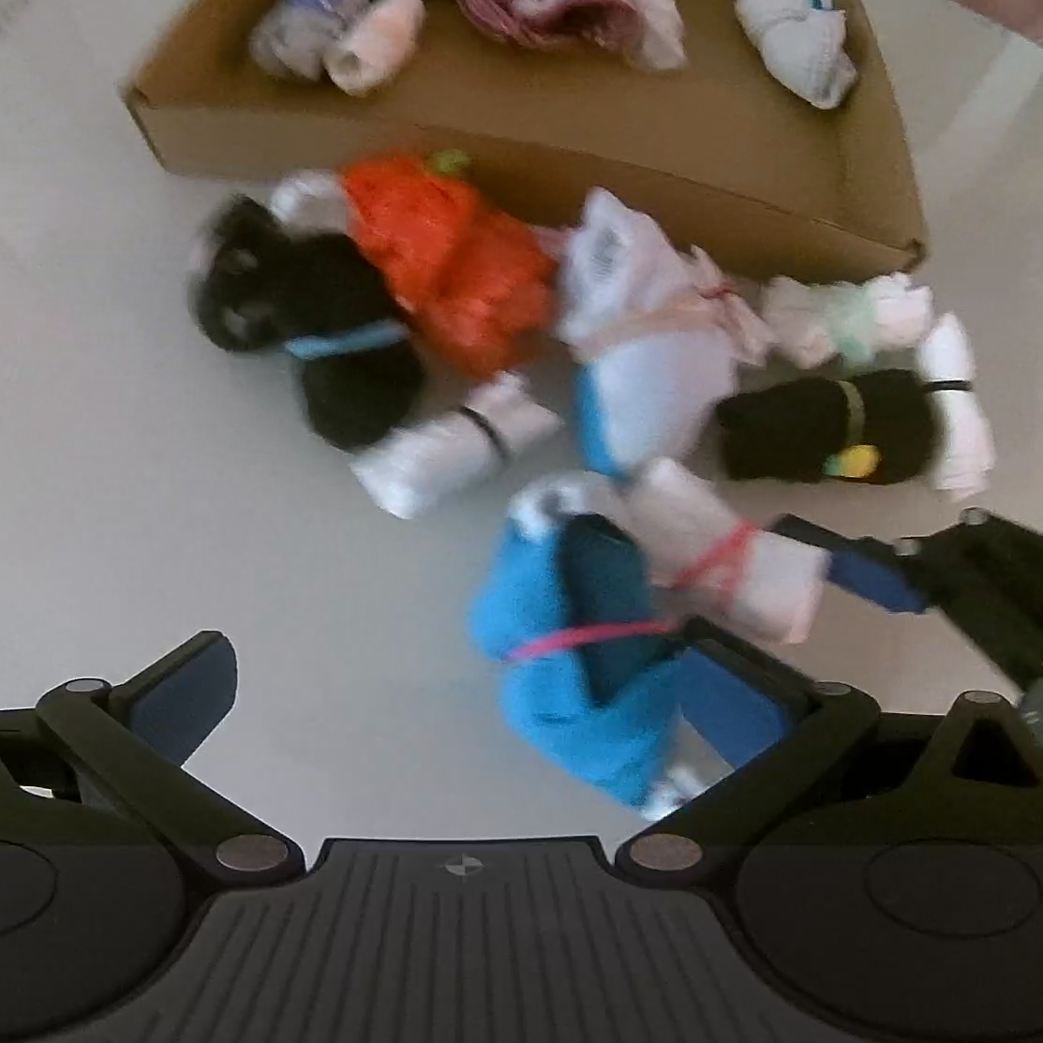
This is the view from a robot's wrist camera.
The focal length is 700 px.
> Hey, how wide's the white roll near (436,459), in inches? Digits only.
1.0
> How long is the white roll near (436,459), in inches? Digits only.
2.5
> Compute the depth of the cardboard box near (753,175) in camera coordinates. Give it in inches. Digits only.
11.3
